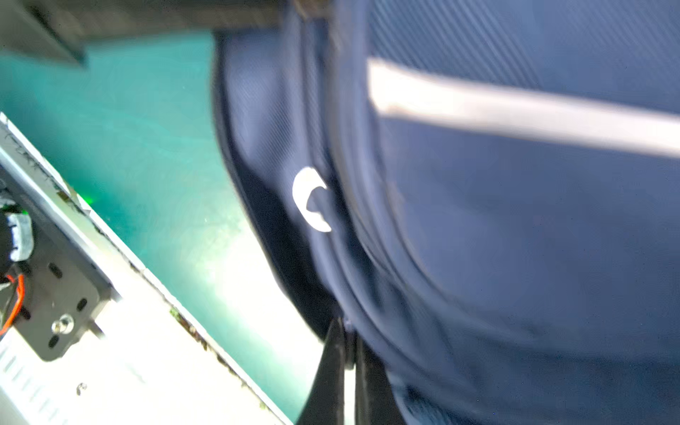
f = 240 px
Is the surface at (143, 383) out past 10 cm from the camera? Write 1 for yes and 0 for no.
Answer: 1
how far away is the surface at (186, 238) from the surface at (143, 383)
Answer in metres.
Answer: about 0.111 m
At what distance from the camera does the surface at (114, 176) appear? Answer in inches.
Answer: about 7.9 in
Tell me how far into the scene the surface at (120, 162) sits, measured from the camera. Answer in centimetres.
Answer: about 20.1 cm
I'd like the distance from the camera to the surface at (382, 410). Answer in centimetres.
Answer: about 5.8 cm
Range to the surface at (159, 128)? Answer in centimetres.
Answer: about 20.0 cm
